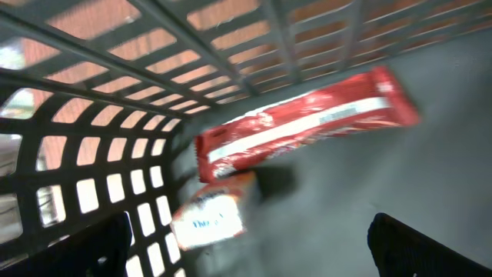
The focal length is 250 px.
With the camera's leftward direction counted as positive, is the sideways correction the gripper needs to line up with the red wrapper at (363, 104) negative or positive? negative
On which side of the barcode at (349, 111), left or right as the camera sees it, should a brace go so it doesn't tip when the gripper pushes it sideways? right
